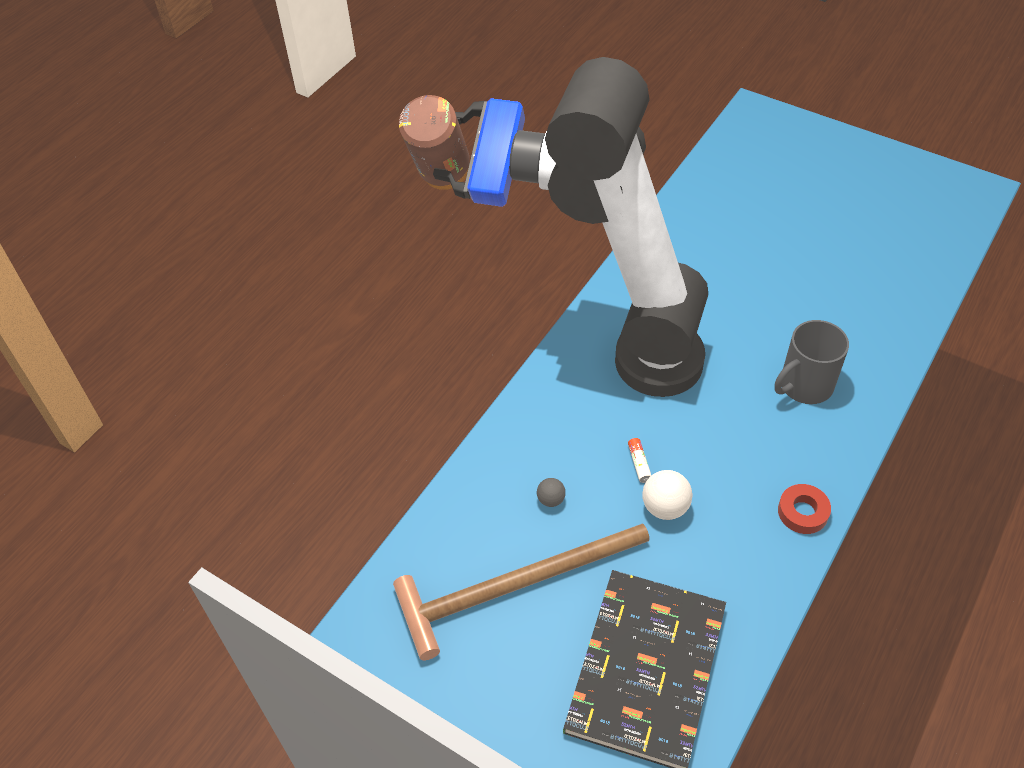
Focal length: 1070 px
Q1. The surface at (x=562, y=593) closer than 0.8m to the lens? Answer in JSON.
A1. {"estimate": false}

Q2. Work out how far the battery at pixel (x=639, y=459) is from the camera's viewpoint. (Unit: metres) Answer in JSON.
A2. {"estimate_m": 1.49}

Q3. Tell me how far into the scene the ball at pixel (x=667, y=494) sits, measured from the camera. (Unit: metres) Answer in JSON.
A3. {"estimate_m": 1.41}

Q4. Which is further into the scene, the surface at (x=859, y=65) or the book at pixel (x=646, y=670)? Answer in JSON.
A4. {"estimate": "surface at (x=859, y=65)"}

Q5. So how far away from us is the surface at (x=606, y=588) in this picture? (Unit: metres) Answer in JSON.
A5. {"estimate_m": 1.37}

Q6. distance camera the surface at (x=527, y=714)
(Unit: metres) Answer in JSON.
A6. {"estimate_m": 1.29}

Q7. Is the surface at (x=75, y=27) out past 6m from the camera? Answer in JSON.
A7. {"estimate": false}

Q8. Is the surface at (x=705, y=664) less than 0.6m out from the lens? Answer in JSON.
A8. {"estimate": false}

